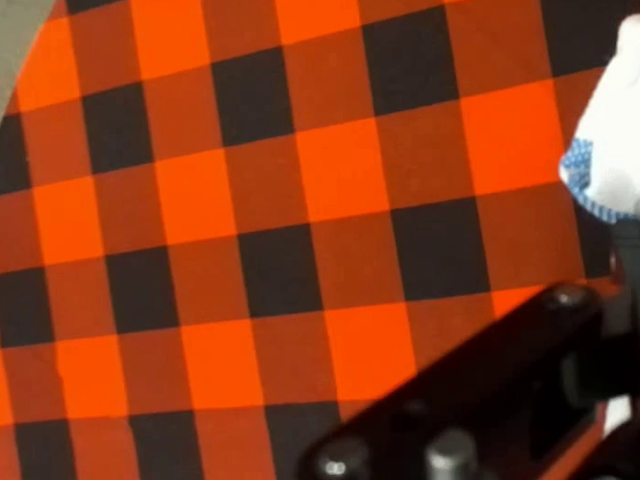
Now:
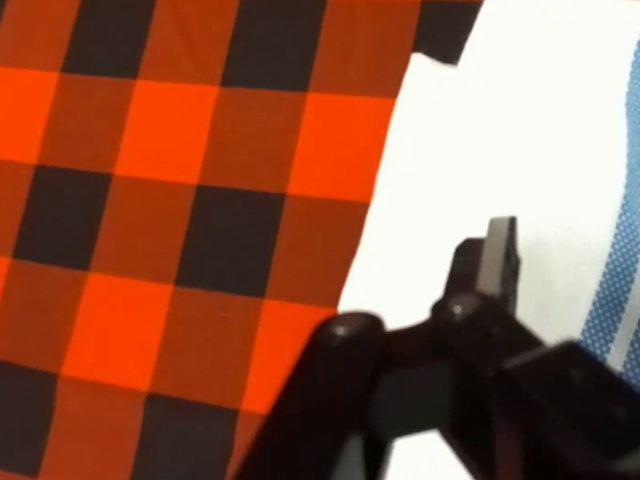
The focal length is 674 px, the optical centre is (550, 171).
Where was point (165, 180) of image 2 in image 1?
[531, 185]
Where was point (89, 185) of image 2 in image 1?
[454, 213]
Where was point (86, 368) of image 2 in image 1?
hidden
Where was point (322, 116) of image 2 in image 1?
out of view
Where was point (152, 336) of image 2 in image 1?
hidden
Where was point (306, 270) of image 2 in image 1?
out of view
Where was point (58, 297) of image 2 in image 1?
[468, 323]
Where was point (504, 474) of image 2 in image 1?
on the gripper
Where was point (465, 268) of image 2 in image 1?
on the gripper
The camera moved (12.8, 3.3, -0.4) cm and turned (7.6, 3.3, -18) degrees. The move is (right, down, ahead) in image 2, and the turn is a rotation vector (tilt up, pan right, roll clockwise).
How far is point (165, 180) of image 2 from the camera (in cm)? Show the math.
In image 1: (531, 185)
Lens distortion: small
Without the rotation = (531, 185) rotated by (-7.6, -3.3, 18) degrees = (475, 261)
Disparity in x = 475 − 165 = 310 px
Pixels from centre = 475 − 550 = -75 px
Depth = (focal length × move right − pixels from centre × move ahead) / disparity = (674 × 12.8 − (-75) × (-0.4)) / 310 = (8627.2 − 30) / 310 = 8597.2 / 310 = 27.7 cm
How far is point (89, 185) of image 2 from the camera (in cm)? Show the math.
In image 1: (454, 213)
Lens distortion: small
Without the rotation = (454, 213) rotated by (-7.6, -3.3, 18) degrees = (390, 265)
Disparity in x = 390 − 89 = 301 px
Pixels from centre = 390 − 550 = -160 px
Depth = (focal length × move right − pixels from centre × move ahead) / disparity = (674 × 12.8 − (-160) × (-0.4)) / 301 = (8627.2 − 64) / 301 = 8563.2 / 301 = 28.4 cm
